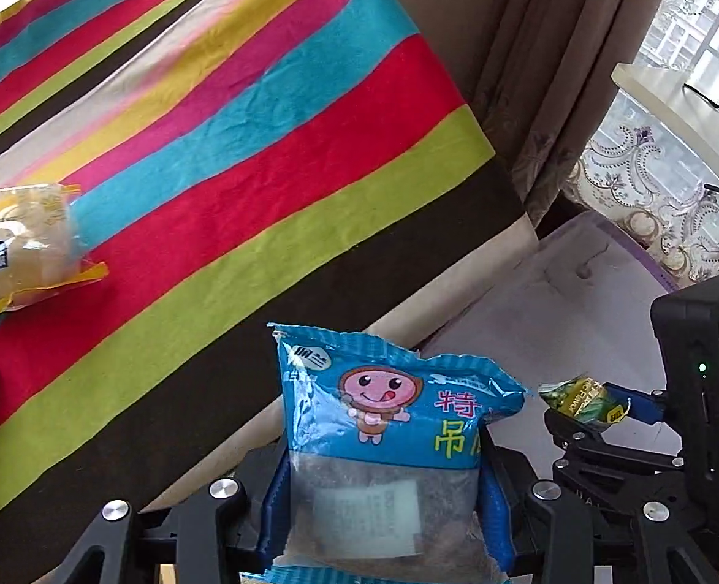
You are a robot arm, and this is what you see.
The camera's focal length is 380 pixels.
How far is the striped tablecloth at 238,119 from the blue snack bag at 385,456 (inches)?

10.9in.

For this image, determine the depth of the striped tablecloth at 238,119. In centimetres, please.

27.0cm.

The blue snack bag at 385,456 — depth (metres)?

0.087m.

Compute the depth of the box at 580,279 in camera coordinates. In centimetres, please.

37.3cm.

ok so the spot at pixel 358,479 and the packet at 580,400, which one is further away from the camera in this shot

The packet at 580,400.

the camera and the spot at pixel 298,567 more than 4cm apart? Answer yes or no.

Yes.

